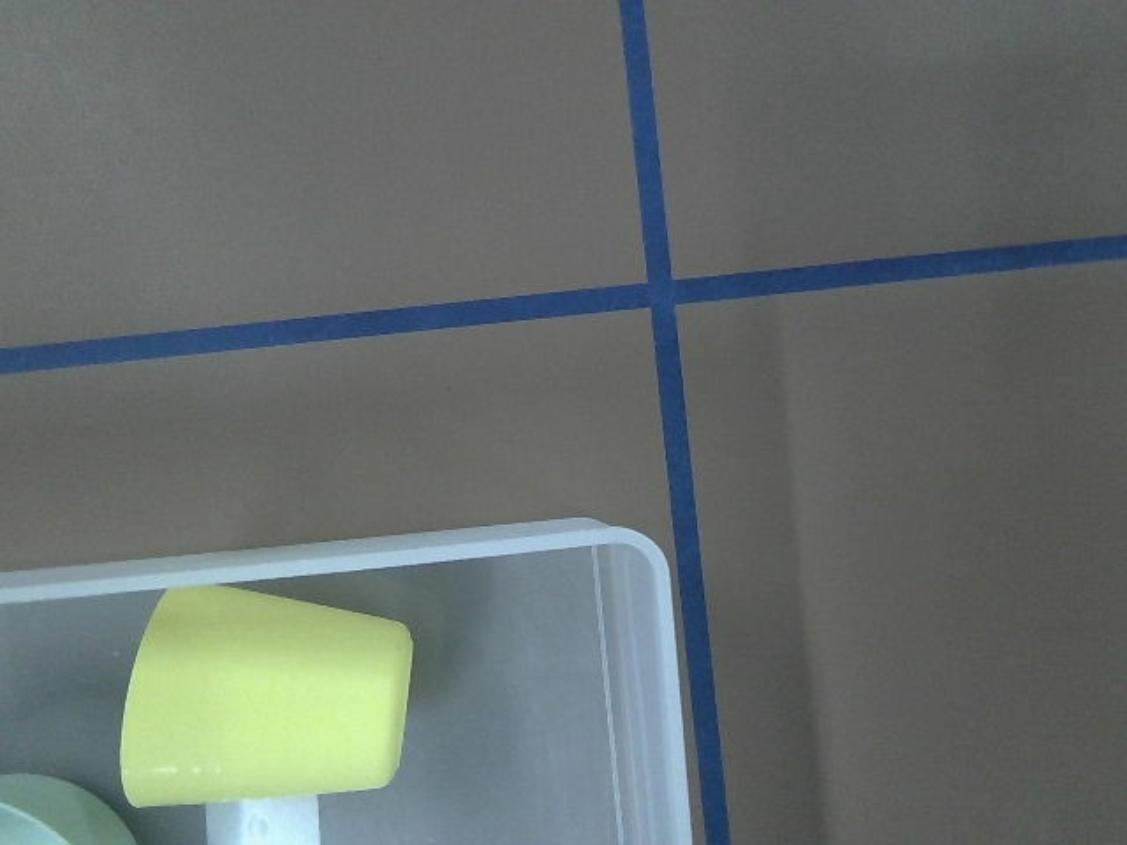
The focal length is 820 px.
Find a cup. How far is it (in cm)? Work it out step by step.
Pixel: (263, 719)
Endpoints: (127, 697), (407, 697)
Size in pixels = 407 - 127 = 280 px
Real size: about 8.8 cm
Distance from the camera = focal length * real size / size in pixels = 820 * 8.8 / 280 = 25.8 cm
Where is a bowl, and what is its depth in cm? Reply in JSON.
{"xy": [30, 815], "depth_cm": 30.0}
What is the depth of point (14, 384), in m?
0.324
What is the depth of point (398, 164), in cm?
32.6
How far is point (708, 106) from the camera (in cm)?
32.8
